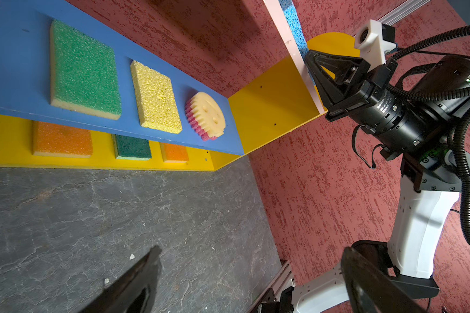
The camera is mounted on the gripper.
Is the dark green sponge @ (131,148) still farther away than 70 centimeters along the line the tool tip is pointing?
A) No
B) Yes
A
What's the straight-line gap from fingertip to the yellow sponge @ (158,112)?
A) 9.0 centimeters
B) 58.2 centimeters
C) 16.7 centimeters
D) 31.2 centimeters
D
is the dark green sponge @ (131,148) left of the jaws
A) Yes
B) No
A
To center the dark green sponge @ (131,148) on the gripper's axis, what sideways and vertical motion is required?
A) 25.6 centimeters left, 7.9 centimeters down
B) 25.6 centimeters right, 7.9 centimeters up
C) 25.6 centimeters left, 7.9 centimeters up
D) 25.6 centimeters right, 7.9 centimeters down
A
